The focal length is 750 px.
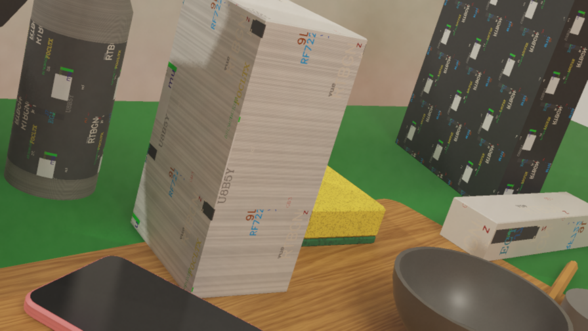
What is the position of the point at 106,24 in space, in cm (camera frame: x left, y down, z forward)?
(11.6, -8.7, 46.2)

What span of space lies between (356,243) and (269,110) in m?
0.20

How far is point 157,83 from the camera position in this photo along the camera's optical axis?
914 millimetres

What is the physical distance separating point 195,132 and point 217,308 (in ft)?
0.33

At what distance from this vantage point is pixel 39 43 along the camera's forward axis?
0.46 metres

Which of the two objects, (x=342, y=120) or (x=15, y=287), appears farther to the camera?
(x=342, y=120)

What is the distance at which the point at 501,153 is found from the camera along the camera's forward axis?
717mm

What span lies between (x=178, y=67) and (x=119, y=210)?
0.12 metres

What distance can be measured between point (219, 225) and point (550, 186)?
60.0 cm

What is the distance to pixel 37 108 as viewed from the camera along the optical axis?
0.47 meters

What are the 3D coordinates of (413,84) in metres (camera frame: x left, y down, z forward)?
(-0.209, -0.142, 1.310)

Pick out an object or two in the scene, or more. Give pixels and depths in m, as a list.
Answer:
- box (243, 142): 0.397 m
- pencil (562, 280): 0.594 m

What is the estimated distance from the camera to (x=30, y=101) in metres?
0.47

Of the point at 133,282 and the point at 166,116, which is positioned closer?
the point at 133,282

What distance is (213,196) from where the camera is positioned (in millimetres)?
407

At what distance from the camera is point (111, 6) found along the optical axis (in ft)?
1.52

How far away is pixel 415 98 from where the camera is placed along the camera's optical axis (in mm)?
856

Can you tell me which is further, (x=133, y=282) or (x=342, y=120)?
(x=342, y=120)
